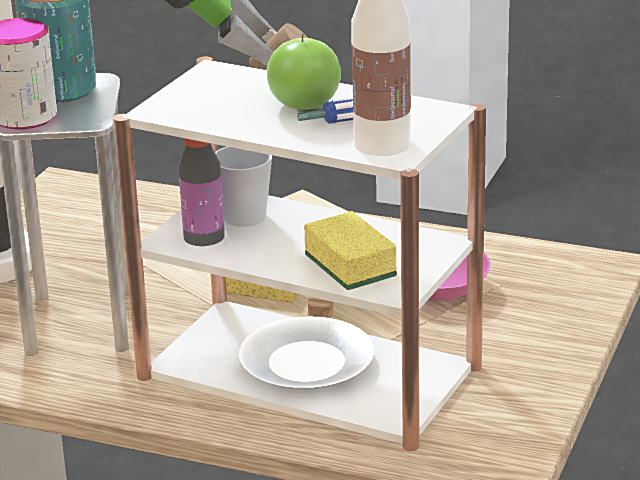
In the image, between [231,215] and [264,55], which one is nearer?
[231,215]

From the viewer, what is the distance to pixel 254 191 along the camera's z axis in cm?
205.9

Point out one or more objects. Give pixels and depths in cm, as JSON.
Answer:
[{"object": "sponge", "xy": [350, 250], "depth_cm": 194.3}, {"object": "can", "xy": [25, 74], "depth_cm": 200.8}]

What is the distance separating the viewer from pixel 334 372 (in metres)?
2.096

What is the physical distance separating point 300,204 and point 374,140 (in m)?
0.292

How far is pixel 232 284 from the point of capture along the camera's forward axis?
2287 millimetres

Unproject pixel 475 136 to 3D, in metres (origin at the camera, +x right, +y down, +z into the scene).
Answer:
(0.171, -0.114, 1.973)

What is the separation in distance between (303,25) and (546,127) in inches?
37.53

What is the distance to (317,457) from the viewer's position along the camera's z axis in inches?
77.66

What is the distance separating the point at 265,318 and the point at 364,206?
1.872m

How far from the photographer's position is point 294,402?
6.724 ft

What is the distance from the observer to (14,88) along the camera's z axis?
2013mm

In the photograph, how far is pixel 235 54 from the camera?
4905 millimetres

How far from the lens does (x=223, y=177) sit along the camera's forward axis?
2.052 metres

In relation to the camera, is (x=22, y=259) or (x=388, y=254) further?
(x=22, y=259)

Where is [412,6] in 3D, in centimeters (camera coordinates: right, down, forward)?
(19.8, -49.9, 383.0)

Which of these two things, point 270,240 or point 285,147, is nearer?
point 285,147

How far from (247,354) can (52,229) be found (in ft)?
1.571
